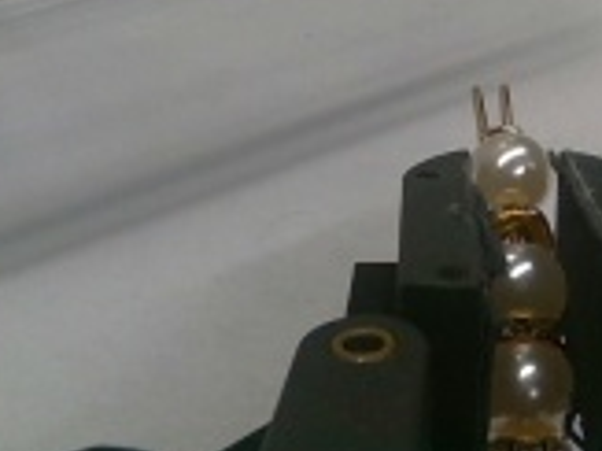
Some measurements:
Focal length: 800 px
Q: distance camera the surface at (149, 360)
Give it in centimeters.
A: 13.1 cm
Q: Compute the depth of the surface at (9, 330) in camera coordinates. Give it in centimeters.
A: 13.5 cm
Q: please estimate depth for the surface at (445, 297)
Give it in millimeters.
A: 79 mm
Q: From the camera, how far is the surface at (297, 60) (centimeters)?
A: 17.1 cm
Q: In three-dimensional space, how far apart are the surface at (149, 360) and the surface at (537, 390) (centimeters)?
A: 6.5 cm
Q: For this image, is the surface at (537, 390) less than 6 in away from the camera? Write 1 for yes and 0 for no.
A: 1
